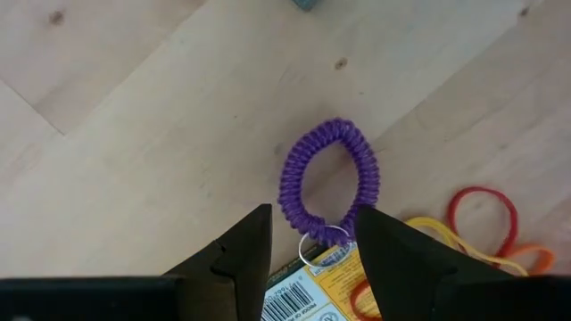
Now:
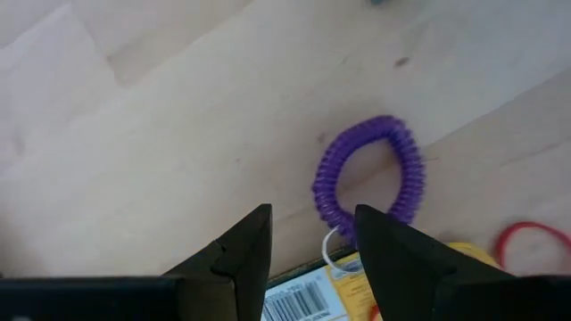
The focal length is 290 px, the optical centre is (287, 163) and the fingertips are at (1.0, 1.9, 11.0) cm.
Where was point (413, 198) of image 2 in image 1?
[371, 192]
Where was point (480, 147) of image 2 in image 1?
[422, 131]
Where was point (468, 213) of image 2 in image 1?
[421, 190]
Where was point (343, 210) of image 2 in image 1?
[311, 216]
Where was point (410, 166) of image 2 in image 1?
[365, 163]
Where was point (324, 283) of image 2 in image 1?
[306, 280]
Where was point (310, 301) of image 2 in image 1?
[296, 298]
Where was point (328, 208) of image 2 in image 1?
[298, 216]
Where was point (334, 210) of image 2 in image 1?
[303, 218]
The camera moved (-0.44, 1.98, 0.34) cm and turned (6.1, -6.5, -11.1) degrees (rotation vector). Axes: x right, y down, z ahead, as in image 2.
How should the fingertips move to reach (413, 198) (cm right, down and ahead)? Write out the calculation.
Match in image 1: (371, 192)
Lens distortion: small
Corrected for the turn = (371, 192) rotated by (-6.1, 6.5, 11.1) degrees = (399, 245)
Disparity in y = 245 - 198 = 47 px
Pixels from centre = 245 - 163 = 82 px
Depth = (focal length * move down - pixels from centre * move ahead) / disparity = (290 * 1.98 - 82 * 0.34) / 47 = (574.2 - 27.88) / 47 = 546.32 / 47 = 11.6 cm
Right of the camera = (x - centre x) * depth / focal length = (413 - 287) * 11.6 / 290 = 5.0 cm
Down from the camera = (y - centre y) * depth / focal length = (198 - 163) * 11.6 / 290 = 1.4 cm
Offset = (right, down, depth) - fingertips = (5.0, 1.4, 11.6) - (1.0, 1.9, 11.0) = (4.0, -0.5, 0.6) cm
Between the fingers? maybe
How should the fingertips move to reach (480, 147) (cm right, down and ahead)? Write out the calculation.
Match in image 1: (422, 131)
Lens distortion: small
Corrected for the turn = (422, 131) rotated by (-6.1, 6.5, 11.1) degrees = (465, 192)
Disparity in y = 192 - 147 = 45 px
Pixels from centre = 192 - 163 = 29 px
Depth = (focal length * move down - pixels from centre * move ahead) / disparity = (290 * 1.98 - 29 * 0.34) / 45 = (574.2 - 9.86) / 45 = 564.34 / 45 = 12.5 cm
Right of the camera = (x - centre x) * depth / focal length = (480 - 287) * 12.5 / 290 = 8.3 cm
Down from the camera = (y - centre y) * depth / focal length = (147 - 163) * 12.5 / 290 = -0.7 cm
Offset = (right, down, depth) - fingertips = (8.3, -0.7, 12.5) - (1.0, 1.9, 11.0) = (7.3, -2.6, 1.5) cm
Between the fingers? no
